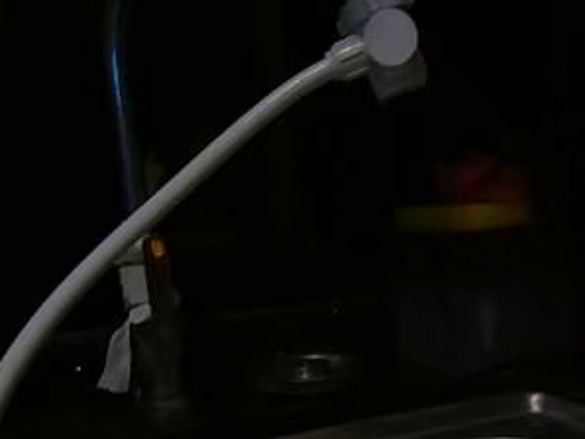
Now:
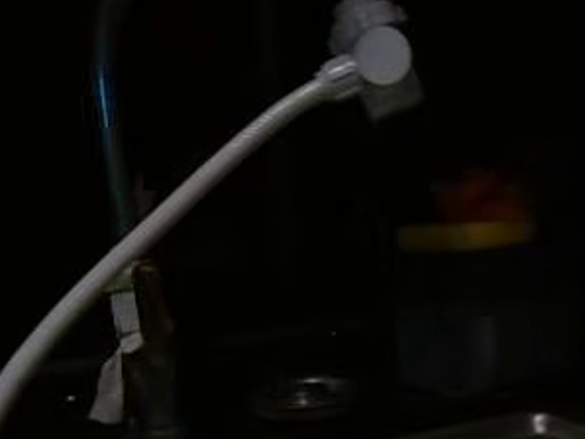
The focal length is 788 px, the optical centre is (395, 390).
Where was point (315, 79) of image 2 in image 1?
[324, 59]
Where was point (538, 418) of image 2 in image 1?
[535, 397]
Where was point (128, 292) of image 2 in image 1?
[138, 265]
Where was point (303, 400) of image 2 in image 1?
[305, 375]
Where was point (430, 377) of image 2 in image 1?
[429, 355]
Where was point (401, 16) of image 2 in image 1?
out of view
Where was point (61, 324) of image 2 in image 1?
[75, 292]
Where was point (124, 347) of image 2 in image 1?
[133, 318]
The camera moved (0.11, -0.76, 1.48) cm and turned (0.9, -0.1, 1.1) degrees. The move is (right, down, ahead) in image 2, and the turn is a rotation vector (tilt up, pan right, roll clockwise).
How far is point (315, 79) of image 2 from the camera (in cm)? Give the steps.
Same point in image 1: (324, 59)
Lens distortion: small
Corrected for the turn = (324, 59) rotated by (-0.9, 0.1, -1.1) degrees = (320, 75)
Shift in x = 320 - 315 = 5 px, too small to triangulate
Depth by eye ~ 40.4 cm
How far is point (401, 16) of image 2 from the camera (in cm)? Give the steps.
Same point in image 1: out of view, so can't triangulate
Depth by eye ~ 42.5 cm
